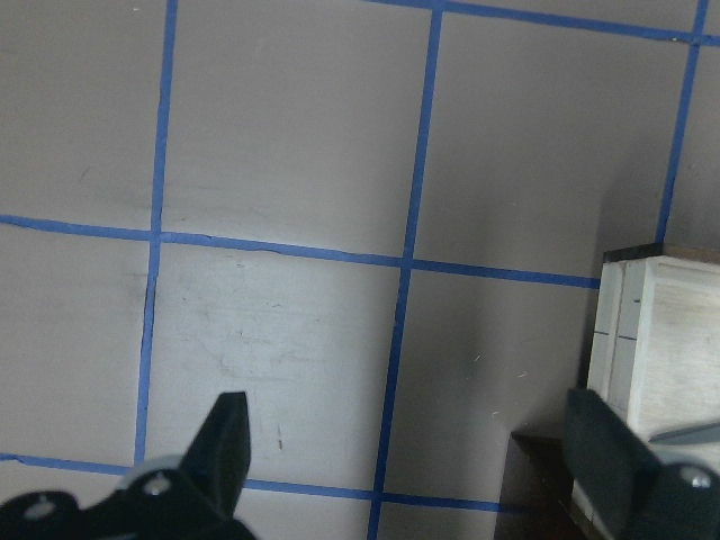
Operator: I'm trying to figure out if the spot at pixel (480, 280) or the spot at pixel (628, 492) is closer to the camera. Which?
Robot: The spot at pixel (628, 492)
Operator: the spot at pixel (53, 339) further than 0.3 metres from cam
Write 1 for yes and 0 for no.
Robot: 1
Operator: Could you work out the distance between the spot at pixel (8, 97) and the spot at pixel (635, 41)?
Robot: Roughly 0.568 metres
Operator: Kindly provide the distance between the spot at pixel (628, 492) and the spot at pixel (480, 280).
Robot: Roughly 0.395 metres
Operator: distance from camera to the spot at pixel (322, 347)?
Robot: Roughly 0.500 metres
